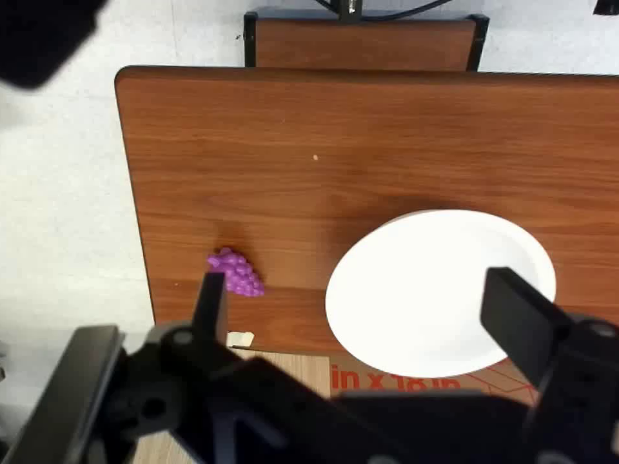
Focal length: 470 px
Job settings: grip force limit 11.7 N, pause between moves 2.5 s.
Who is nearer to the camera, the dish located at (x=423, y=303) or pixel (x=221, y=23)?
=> dish located at (x=423, y=303)
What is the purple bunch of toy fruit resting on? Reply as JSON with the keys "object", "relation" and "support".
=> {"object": "purple bunch of toy fruit", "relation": "on", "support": "brown wooden surface"}
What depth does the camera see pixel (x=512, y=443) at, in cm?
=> 8.1
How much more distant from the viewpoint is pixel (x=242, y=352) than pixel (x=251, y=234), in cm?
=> 10.2
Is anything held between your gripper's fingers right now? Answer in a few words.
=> No, nothing is held.
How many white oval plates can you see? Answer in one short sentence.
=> There is one white oval plate.
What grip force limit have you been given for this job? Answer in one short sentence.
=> The grip force limit is 11.7 N.
